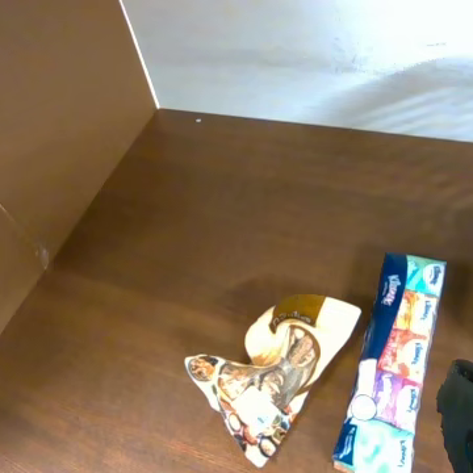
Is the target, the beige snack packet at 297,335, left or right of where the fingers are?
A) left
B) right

B)

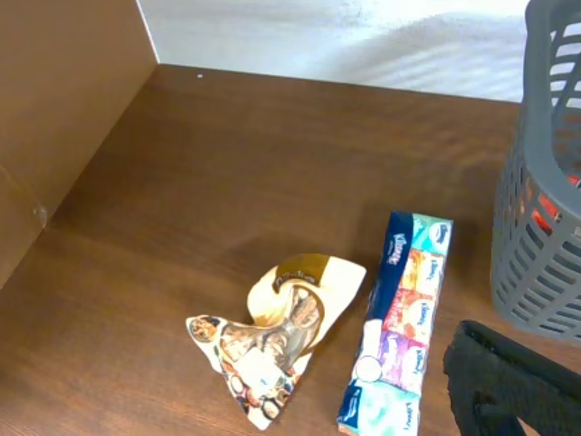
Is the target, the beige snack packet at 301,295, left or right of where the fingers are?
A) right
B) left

A)

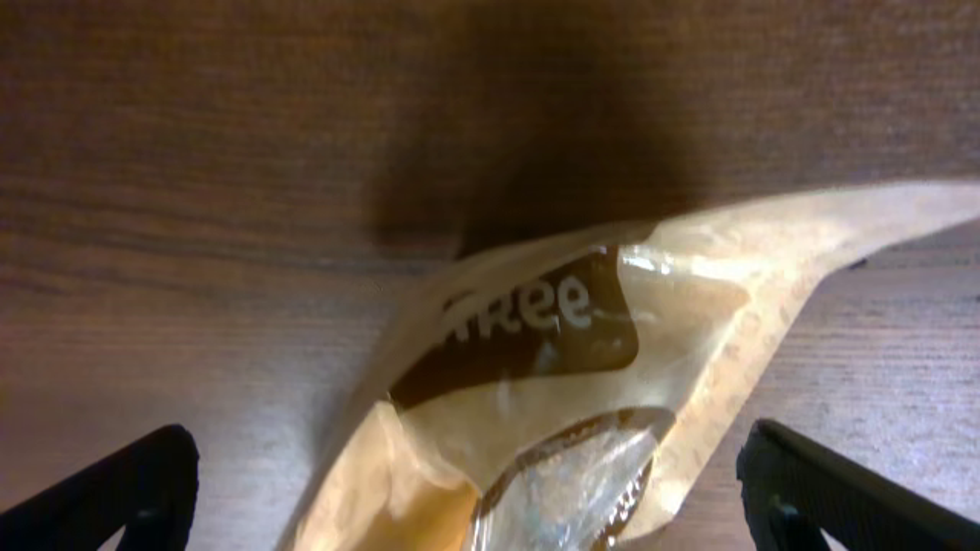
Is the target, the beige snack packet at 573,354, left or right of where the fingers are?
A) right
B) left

A)

